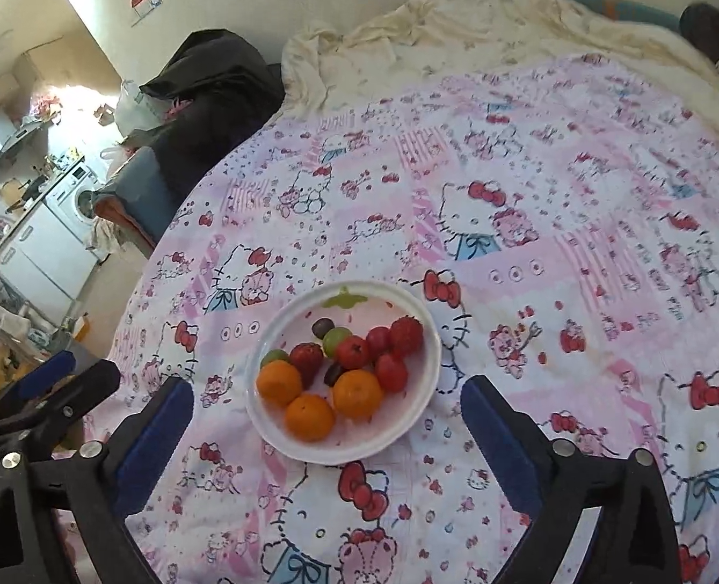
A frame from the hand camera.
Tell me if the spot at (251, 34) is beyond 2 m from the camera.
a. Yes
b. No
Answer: b
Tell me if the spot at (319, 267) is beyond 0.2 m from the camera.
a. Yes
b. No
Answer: a
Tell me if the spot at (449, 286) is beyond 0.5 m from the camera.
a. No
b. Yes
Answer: a
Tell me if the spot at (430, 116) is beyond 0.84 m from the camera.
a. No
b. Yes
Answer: a
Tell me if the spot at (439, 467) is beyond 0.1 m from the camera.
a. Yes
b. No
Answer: a
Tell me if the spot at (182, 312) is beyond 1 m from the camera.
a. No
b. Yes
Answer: a
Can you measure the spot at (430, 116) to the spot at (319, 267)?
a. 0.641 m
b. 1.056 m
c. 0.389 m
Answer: c
